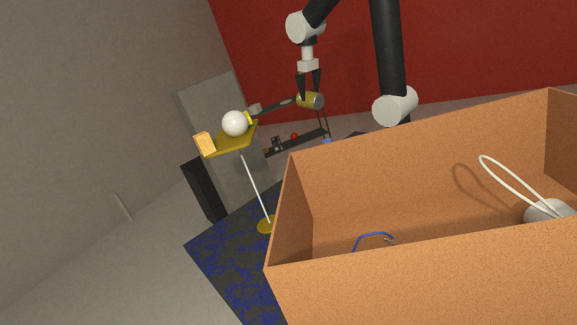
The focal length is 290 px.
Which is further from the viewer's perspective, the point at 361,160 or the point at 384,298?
the point at 361,160

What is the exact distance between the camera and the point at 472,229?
62.7cm

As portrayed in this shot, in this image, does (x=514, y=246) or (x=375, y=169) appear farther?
(x=375, y=169)

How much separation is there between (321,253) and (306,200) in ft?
0.506

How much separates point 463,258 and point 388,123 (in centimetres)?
67.7

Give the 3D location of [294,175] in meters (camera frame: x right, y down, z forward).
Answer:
(0.016, 0.032, 0.734)

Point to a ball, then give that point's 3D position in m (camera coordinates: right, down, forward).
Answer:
(235, 123), at (-0.127, -0.093, 0.692)

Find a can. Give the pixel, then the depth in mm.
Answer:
(311, 100), 1228 mm

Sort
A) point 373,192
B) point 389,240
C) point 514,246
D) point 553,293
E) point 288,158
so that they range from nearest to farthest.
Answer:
point 514,246
point 553,293
point 389,240
point 288,158
point 373,192

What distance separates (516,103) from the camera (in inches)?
25.52

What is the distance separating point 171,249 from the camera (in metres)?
2.660

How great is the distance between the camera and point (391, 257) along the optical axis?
37.2 centimetres

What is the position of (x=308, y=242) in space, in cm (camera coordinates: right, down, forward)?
(5.0, 19.5, 70.7)

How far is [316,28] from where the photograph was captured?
1104mm

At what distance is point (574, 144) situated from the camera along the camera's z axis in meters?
0.595

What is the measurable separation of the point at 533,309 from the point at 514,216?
29.5 centimetres

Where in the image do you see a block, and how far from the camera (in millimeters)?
(204,143), 663 millimeters

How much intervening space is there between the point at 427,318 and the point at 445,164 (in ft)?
1.410

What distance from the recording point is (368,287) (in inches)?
15.72

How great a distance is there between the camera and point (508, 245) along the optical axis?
0.347 m
